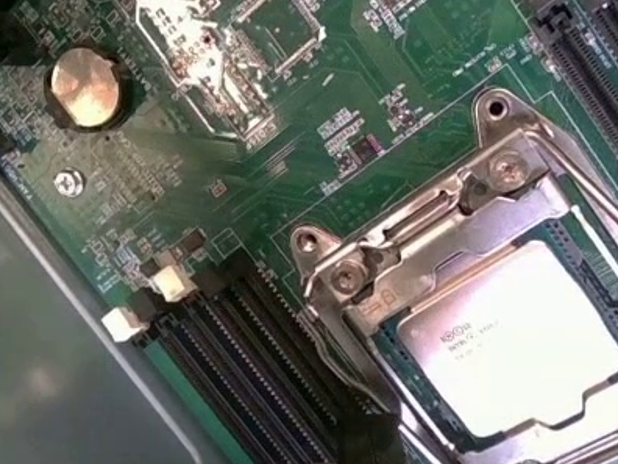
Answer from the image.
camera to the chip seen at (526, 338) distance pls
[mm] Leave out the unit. 145
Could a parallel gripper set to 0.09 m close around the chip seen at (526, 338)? Yes
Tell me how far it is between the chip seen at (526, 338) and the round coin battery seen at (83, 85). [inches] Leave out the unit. 5.0
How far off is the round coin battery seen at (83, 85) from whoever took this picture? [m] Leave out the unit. 0.156
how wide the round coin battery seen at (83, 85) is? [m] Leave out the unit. 0.022
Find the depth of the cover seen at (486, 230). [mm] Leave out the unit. 140
